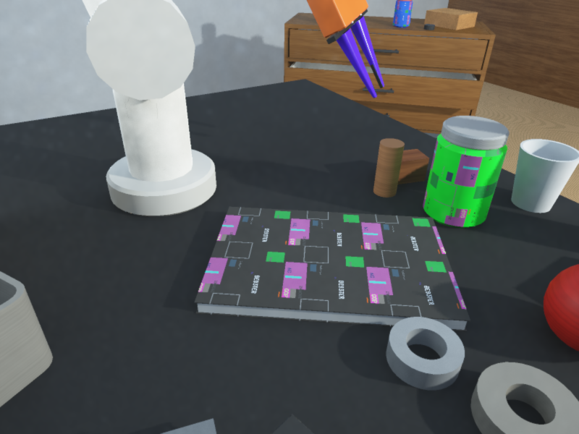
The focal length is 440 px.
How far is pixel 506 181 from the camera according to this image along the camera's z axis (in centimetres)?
62.8

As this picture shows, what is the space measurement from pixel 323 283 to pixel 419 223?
157 millimetres

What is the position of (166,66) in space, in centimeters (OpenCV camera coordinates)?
(-12.7, -15.6, 45.4)

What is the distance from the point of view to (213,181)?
571 mm

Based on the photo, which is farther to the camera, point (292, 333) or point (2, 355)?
point (292, 333)

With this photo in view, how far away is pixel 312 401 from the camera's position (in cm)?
32.7

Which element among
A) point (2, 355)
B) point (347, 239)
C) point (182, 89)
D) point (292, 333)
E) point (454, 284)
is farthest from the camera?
point (182, 89)

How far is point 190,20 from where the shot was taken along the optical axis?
253.8cm

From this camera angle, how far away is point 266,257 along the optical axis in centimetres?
44.9

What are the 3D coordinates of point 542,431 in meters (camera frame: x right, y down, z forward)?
(0.167, 0.142, 0.290)

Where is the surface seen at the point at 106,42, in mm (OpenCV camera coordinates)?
(-178, -170, 427)

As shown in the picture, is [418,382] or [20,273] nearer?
[418,382]

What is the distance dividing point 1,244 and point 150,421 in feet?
0.982

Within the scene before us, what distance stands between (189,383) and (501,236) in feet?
1.257

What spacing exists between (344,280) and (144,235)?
0.774 feet

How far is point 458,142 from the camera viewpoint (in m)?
0.475

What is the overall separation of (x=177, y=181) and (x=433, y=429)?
384mm

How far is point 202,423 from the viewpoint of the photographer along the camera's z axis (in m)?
0.295

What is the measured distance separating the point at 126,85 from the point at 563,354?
478 mm

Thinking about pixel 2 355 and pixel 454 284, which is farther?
pixel 454 284

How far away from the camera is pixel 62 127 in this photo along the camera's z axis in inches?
30.31

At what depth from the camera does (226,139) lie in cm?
74.0

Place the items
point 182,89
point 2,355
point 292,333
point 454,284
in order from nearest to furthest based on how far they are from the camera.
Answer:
point 2,355 → point 292,333 → point 454,284 → point 182,89
